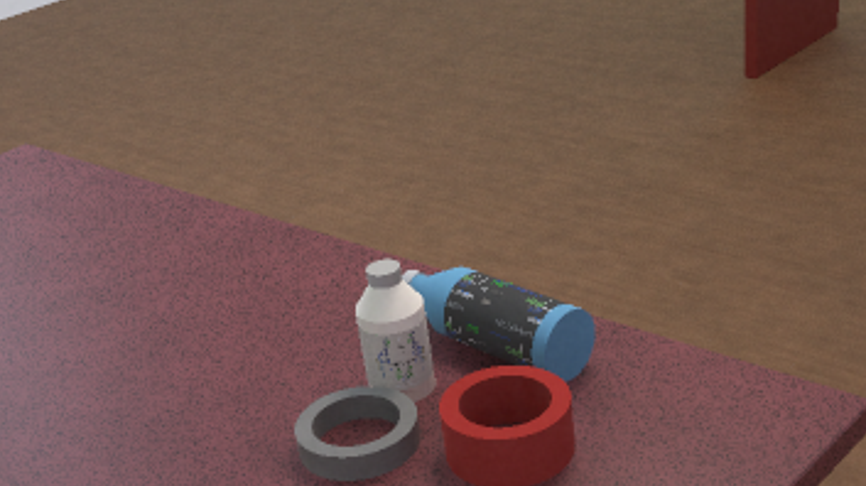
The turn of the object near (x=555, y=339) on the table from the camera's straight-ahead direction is 40 deg.
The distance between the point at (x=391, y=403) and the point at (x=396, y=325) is 7 centimeters.
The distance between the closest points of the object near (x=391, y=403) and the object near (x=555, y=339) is 10 centimeters.
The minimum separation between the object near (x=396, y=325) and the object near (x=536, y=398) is 6 centimeters.
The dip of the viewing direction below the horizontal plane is 26 deg.
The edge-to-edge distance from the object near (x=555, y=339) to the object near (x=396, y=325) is 4 centimeters.
